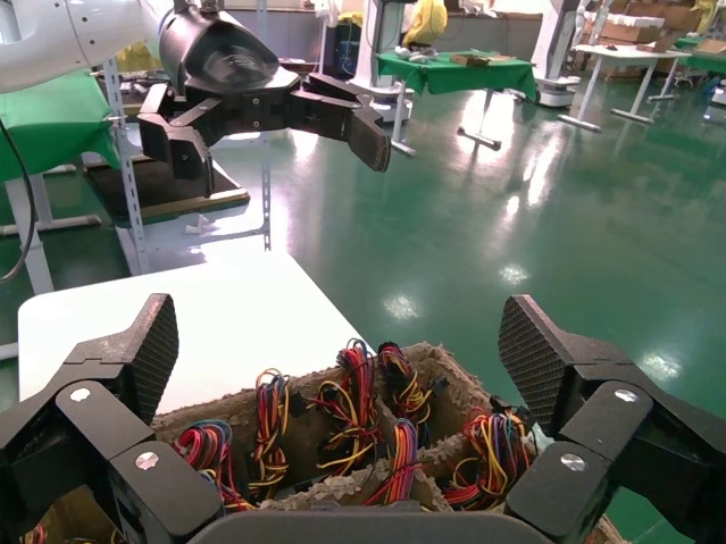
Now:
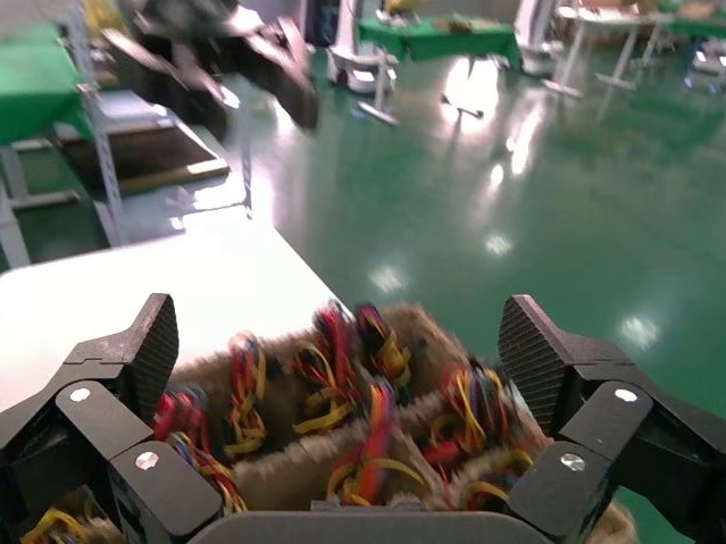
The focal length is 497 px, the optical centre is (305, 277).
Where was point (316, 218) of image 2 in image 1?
[332, 246]
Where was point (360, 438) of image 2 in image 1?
[383, 478]
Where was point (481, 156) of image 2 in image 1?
[497, 187]
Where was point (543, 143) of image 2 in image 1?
[560, 175]
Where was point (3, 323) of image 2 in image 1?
[29, 346]
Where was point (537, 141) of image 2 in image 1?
[554, 173]
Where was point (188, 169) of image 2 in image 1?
[208, 196]
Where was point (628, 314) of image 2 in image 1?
[648, 348]
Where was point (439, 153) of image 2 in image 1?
[455, 184]
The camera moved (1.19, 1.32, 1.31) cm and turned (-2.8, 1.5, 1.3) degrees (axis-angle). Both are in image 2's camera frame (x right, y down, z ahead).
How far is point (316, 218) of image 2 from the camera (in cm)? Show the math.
Same point in image 1: (332, 246)
Lens distortion: small
With the camera's turn undone = (332, 246) rotated by (2.8, -1.5, -1.3) degrees = (318, 221)
Shift in y = 221 − 218 = 3 px, too small to triangulate
Depth ≈ 229.3 cm
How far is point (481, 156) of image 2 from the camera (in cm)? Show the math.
Same point in image 1: (497, 187)
Lens distortion: small
With the camera's turn undone = (497, 187) rotated by (2.8, -1.5, -1.3) degrees = (482, 158)
Shift in y = 158 − 156 = 2 px, too small to triangulate
Depth ≈ 293.0 cm
